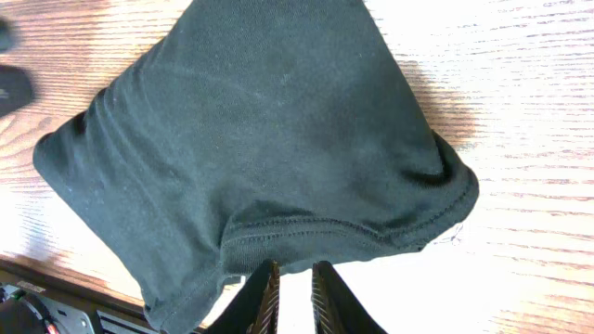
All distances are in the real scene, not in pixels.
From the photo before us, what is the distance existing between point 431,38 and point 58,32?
268mm

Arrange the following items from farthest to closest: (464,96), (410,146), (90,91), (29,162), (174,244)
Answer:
(29,162) > (90,91) > (174,244) > (464,96) > (410,146)

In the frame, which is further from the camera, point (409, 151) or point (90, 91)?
point (90, 91)

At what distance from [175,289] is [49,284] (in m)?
0.286

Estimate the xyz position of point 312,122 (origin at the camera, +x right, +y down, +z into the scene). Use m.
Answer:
(0.008, -0.019, 0.131)

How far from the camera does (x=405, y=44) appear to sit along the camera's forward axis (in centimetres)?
15.1

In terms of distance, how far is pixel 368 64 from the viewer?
12.7 cm

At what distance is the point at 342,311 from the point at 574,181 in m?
0.153

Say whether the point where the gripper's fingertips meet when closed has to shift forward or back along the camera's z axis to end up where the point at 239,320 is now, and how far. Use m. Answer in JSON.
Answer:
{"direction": "back", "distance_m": 0.037}

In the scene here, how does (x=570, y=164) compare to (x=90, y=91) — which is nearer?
(x=570, y=164)

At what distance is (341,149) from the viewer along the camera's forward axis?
13.2 centimetres

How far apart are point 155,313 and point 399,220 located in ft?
0.595

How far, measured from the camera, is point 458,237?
0.574 feet

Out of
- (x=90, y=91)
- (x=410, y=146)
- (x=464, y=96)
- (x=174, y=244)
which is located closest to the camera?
(x=410, y=146)

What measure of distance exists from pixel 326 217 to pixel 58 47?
0.254m

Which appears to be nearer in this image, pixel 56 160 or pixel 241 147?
pixel 241 147

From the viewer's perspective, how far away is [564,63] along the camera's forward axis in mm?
132

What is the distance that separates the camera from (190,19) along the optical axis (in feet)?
0.449

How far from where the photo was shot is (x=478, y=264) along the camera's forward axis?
0.578 ft

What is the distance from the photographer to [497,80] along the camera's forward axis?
143 mm

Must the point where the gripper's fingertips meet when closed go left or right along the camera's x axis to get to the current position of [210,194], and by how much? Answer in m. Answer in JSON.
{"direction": "left", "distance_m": 0.044}

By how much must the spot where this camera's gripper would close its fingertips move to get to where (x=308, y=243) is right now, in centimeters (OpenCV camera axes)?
(0.7, 0.3, 5.1)

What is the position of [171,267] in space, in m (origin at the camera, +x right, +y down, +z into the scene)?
(-0.078, 0.064, 0.189)

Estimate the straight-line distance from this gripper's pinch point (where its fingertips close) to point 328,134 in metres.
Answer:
0.063

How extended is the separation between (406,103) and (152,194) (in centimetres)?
14.3

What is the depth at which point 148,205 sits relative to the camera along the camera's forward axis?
0.177 m

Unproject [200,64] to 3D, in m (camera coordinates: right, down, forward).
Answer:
(-0.043, -0.046, 0.137)
